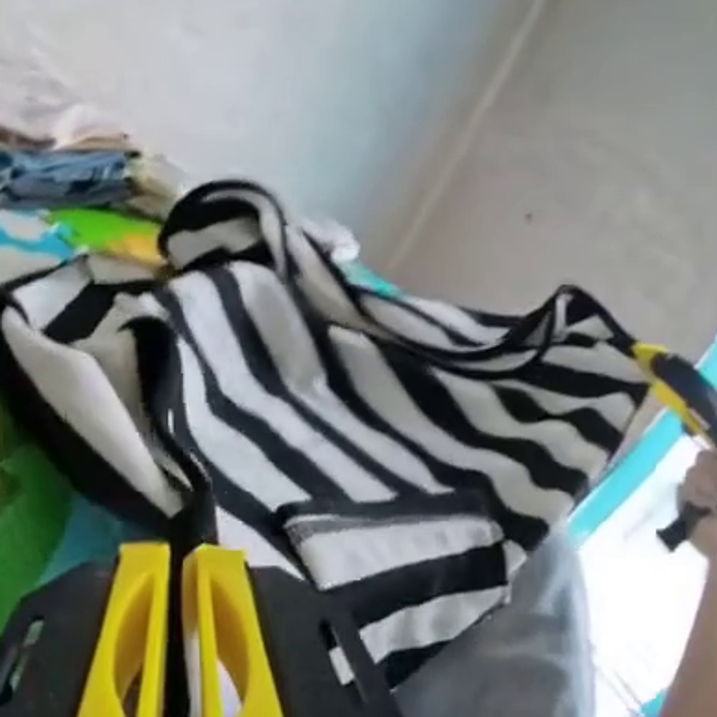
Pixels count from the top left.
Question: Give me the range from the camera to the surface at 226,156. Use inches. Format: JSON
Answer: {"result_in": 50.7}

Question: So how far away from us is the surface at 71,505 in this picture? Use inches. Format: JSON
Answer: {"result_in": 8.3}

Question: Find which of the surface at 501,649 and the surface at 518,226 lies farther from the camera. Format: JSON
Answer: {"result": "surface at 518,226"}

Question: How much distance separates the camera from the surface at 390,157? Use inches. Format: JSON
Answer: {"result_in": 68.9}

